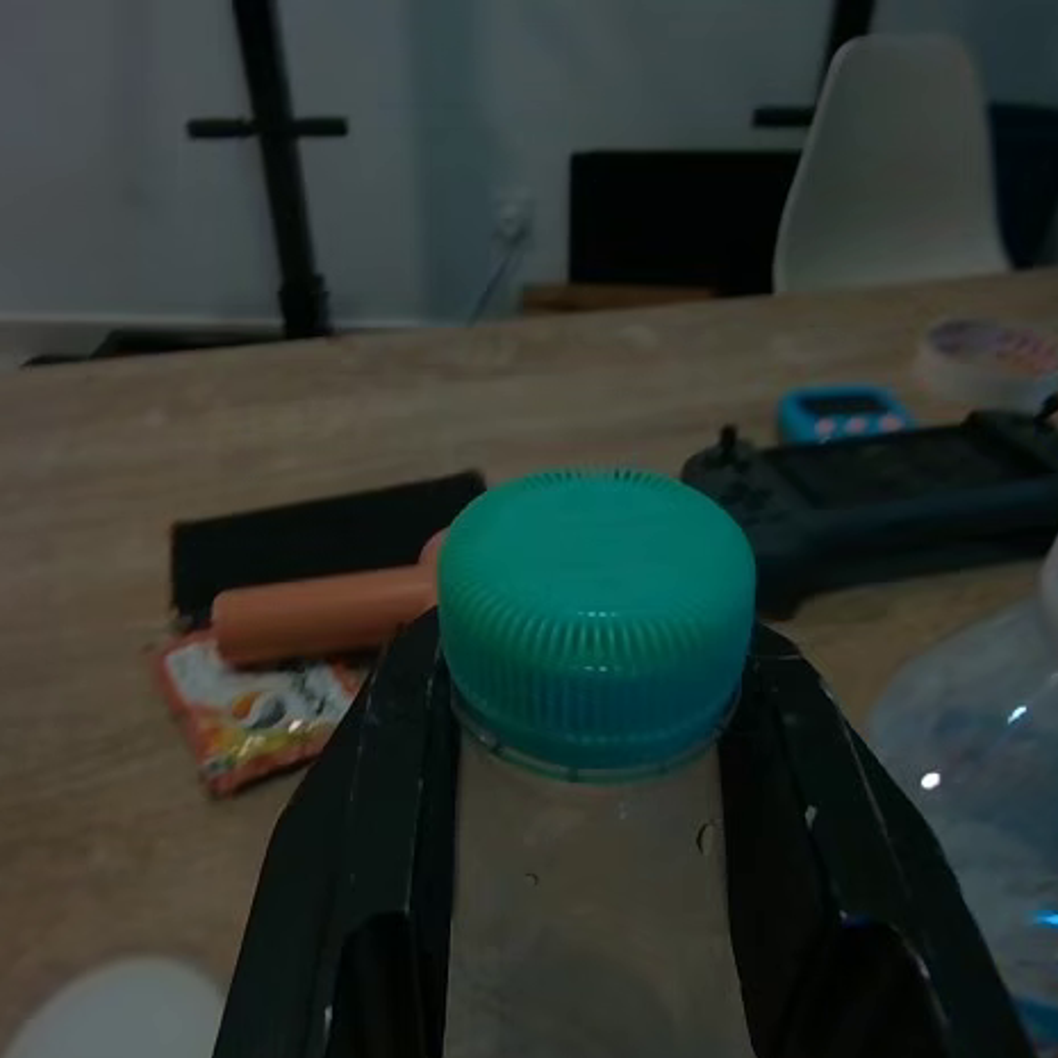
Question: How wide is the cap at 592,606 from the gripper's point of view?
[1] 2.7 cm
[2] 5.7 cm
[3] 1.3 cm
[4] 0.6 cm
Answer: 1

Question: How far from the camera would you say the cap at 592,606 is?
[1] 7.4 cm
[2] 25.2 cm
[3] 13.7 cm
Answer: 1

